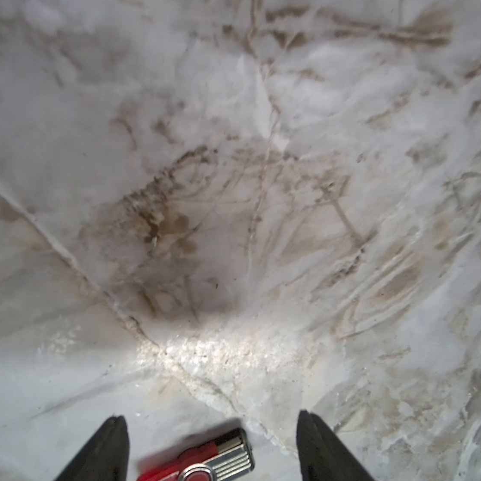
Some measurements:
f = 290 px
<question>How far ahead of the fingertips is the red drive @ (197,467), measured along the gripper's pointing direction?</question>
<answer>1.6 centimetres</answer>
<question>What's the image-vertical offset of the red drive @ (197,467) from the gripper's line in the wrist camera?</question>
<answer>4.8 centimetres down</answer>
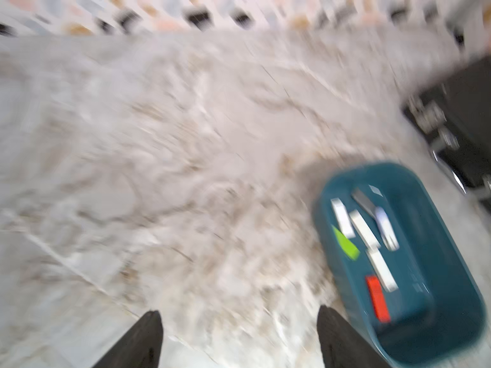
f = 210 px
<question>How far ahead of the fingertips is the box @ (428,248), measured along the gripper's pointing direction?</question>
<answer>18.3 centimetres</answer>
